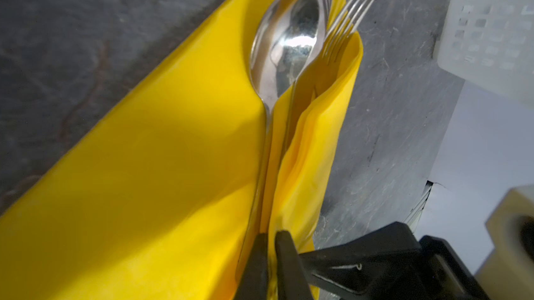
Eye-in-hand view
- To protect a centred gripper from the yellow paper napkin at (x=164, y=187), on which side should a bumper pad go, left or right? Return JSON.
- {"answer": "left"}
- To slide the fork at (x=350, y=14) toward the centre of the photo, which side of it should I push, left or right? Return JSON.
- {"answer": "right"}
